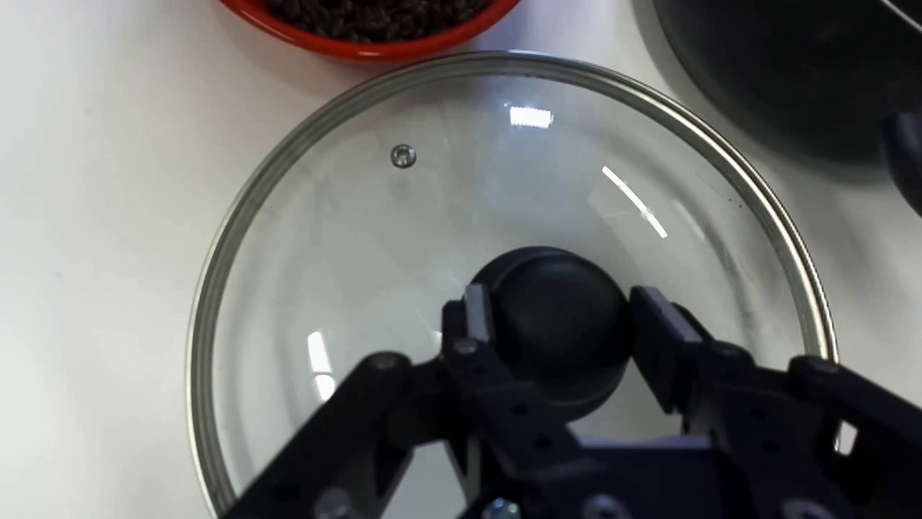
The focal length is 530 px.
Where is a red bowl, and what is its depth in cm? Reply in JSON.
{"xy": [427, 45], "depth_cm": 21.0}
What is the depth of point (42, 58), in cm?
24.5
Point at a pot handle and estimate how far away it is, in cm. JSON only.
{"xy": [901, 127], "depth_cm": 18.0}
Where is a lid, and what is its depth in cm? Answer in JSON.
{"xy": [498, 152], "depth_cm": 24.5}
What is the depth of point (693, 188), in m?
0.255
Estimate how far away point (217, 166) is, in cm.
24.6
